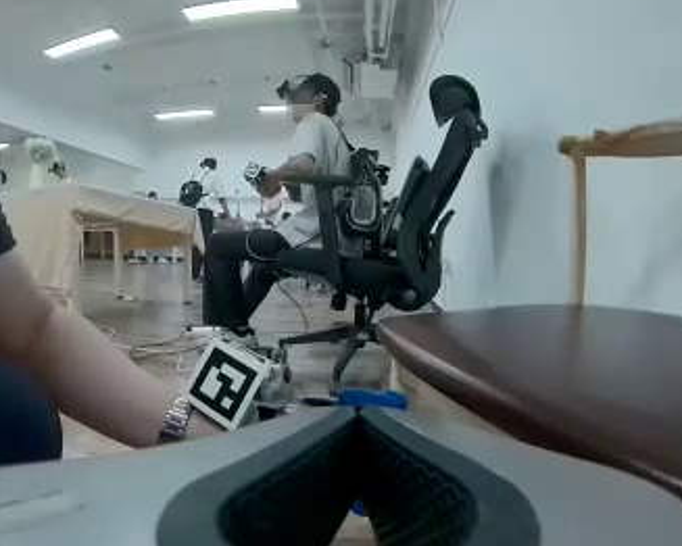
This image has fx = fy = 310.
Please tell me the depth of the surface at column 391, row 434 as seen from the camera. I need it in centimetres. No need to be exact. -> 10
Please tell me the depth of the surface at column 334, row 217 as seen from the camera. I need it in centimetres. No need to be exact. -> 105
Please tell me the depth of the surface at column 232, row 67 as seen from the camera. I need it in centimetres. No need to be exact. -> 440
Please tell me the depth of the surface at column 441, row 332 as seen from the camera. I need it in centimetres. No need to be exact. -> 27
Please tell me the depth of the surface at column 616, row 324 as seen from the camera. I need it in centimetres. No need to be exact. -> 27
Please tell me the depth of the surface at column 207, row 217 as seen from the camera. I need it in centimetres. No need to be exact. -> 320
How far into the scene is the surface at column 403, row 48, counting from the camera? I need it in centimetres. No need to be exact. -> 358
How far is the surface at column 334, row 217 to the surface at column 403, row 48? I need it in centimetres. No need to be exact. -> 387
